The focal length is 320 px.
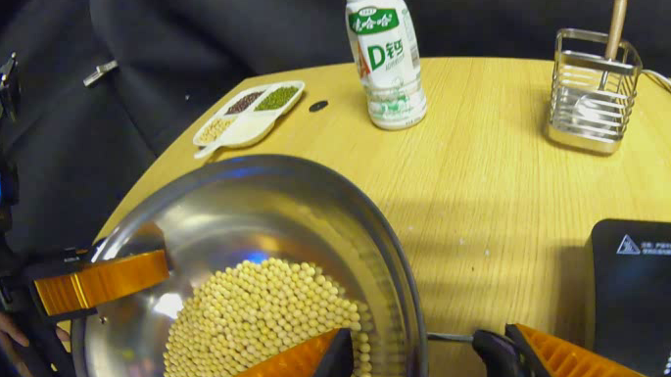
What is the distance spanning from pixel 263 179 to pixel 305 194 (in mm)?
37

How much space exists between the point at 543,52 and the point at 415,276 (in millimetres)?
545

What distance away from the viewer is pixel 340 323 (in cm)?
17.9

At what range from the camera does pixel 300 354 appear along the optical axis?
119 millimetres

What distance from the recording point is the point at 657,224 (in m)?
0.102

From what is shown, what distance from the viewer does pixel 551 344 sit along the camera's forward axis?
93mm

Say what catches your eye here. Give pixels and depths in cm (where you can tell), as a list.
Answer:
- wire utensil holder [593,92]
- pot [254,219]: 23.5 cm
- milk bottle [384,49]: 26.4 cm
- wooden table [479,151]: 26.8 cm
- soybeans [254,317]: 20.2 cm

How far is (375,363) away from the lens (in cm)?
14.9

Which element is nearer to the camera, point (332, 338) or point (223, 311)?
point (332, 338)

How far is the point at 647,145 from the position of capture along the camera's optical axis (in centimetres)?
19.9

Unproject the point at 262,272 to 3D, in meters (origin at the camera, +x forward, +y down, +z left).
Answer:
(0.226, 0.070, 0.058)

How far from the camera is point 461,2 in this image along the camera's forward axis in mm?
438

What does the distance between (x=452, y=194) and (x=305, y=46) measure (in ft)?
1.775

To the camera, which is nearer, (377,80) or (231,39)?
(377,80)

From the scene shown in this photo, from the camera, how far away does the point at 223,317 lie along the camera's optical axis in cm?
21.0

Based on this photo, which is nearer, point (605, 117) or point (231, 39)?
point (605, 117)

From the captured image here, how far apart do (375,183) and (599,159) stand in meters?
0.213

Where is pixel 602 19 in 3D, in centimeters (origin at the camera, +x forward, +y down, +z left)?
(32.9, -36.8, -44.3)
